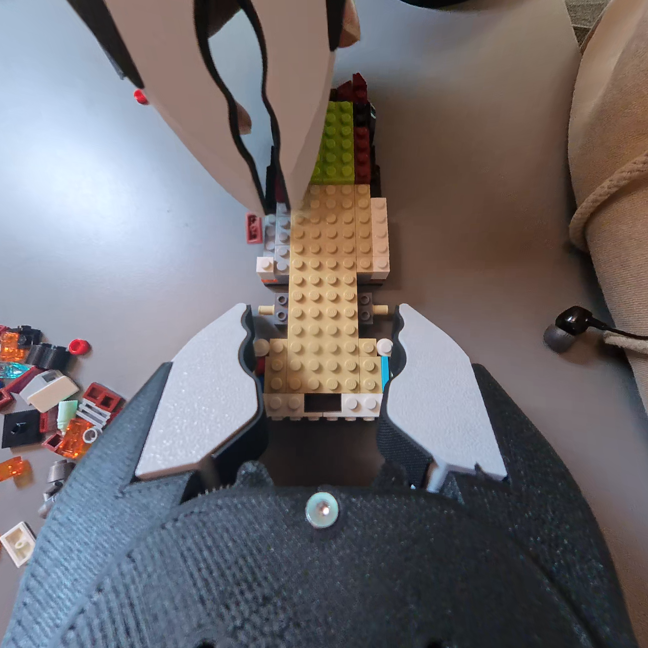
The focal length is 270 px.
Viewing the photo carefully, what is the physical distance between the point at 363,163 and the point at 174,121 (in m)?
0.09

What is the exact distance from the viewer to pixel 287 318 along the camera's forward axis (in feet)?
0.44

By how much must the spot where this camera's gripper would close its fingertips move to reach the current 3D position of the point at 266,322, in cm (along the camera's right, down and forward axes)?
(-3.0, 0.8, 0.0)

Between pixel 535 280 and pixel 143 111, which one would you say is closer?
pixel 535 280

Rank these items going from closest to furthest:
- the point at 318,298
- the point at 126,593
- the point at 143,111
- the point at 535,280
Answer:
the point at 126,593 → the point at 318,298 → the point at 535,280 → the point at 143,111

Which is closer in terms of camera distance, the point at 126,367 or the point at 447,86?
the point at 126,367

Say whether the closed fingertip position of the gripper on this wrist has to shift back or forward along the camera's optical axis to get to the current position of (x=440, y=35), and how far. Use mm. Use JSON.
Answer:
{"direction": "forward", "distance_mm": 42}

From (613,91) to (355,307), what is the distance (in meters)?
0.16

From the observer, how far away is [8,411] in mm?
136

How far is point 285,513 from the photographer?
0.162 feet

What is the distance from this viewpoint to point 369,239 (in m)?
0.14

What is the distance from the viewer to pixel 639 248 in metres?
0.11

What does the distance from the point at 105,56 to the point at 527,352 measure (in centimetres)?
32.3

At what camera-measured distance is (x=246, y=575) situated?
4.2 cm

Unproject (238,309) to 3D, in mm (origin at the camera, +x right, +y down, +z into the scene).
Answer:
(-37, -6, 118)

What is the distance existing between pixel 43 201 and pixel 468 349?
25.7cm

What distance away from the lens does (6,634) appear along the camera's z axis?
4.41 inches

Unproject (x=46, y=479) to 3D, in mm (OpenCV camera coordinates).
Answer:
(-131, 74, 129)

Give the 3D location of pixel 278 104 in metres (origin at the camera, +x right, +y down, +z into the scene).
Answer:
(-0.016, -0.078, 0.097)

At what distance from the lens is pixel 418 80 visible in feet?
0.58

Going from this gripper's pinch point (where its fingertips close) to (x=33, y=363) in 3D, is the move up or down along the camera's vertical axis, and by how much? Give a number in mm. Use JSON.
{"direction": "down", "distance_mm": 28}

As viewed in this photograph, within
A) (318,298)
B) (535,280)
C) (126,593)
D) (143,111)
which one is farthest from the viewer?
(143,111)

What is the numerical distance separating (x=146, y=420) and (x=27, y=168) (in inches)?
8.05

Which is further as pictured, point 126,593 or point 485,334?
point 485,334

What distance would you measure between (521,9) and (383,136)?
0.476ft

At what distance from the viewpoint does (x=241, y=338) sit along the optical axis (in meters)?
0.10

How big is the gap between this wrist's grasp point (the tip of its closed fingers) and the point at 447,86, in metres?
0.17
